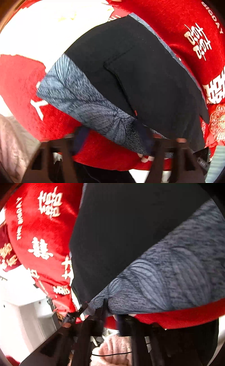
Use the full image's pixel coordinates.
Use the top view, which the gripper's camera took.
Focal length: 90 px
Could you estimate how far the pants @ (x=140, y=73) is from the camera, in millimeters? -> Its depth is about 134 millimeters.
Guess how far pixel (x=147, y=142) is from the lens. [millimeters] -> It's about 74 millimeters away.
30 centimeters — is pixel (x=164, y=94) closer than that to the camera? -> Yes.
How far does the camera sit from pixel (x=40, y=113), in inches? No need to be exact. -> Approximately 3 inches.
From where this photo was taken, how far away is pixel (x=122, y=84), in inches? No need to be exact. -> 5 inches or so.
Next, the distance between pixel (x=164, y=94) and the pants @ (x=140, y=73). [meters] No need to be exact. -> Around 0.07 meters.
